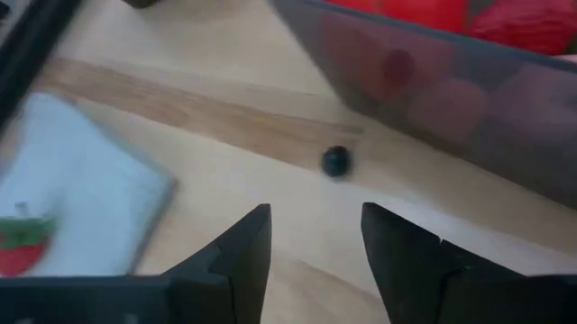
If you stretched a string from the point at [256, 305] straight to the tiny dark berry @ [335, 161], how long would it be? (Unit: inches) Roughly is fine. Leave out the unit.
3
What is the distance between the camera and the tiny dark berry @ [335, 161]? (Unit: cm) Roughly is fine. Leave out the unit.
15
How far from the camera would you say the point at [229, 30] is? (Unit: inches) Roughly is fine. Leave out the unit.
9
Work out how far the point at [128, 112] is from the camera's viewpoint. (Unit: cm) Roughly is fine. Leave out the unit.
24
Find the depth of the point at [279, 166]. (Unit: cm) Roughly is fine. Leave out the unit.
17
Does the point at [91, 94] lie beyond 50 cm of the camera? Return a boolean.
false
